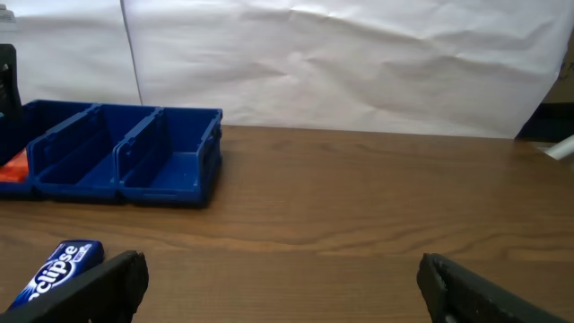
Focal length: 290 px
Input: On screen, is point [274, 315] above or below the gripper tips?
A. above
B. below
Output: B. below
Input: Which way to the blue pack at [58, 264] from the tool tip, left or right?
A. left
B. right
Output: A. left
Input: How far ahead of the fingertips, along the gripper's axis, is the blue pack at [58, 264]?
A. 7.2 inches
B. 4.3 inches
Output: B. 4.3 inches
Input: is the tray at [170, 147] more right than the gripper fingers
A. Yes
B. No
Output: B. No
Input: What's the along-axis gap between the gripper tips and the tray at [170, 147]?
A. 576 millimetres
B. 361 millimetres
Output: B. 361 millimetres
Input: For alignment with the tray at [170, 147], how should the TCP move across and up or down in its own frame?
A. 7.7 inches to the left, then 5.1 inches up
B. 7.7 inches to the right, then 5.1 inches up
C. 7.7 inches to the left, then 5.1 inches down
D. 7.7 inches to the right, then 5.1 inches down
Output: C. 7.7 inches to the left, then 5.1 inches down
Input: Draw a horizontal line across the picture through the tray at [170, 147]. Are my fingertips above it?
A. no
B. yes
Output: A. no
